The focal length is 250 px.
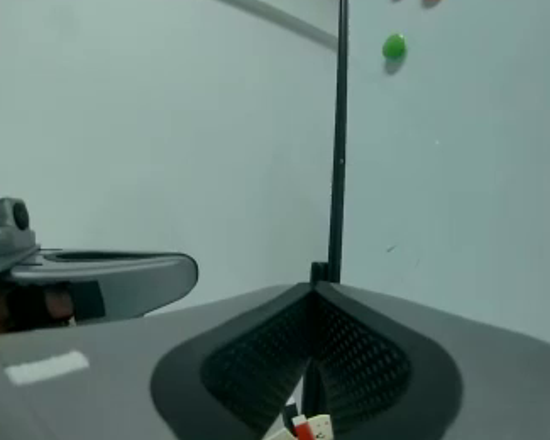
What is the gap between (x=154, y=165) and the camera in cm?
78.1

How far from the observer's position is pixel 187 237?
0.814m

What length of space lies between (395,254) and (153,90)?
895 mm

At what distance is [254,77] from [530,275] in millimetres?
1024

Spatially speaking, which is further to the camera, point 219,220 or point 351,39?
point 219,220

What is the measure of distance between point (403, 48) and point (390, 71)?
0.093 ft

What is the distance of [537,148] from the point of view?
0.099m

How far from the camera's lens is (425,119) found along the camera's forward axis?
0.176 metres

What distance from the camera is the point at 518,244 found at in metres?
0.113

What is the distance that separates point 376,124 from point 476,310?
0.614 ft

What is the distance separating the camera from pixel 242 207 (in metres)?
0.883

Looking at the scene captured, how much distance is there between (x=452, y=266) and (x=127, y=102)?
0.939m

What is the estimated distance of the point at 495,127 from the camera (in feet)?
0.405

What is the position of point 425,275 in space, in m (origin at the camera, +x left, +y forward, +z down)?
(-0.111, 0.175, 0.046)

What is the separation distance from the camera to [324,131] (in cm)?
101.5

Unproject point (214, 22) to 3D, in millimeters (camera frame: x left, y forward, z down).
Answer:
(282, 844, -770)

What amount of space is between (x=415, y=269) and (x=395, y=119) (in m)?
0.137

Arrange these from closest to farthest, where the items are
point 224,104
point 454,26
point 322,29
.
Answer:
point 454,26 → point 224,104 → point 322,29

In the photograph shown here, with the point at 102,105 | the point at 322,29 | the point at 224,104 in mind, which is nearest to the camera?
the point at 102,105

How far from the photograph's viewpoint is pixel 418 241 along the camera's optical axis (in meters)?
0.182

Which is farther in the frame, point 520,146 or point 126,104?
point 126,104

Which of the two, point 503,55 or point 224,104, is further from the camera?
point 224,104

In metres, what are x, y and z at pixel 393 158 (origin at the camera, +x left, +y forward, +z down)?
(-0.106, 0.208, -0.053)
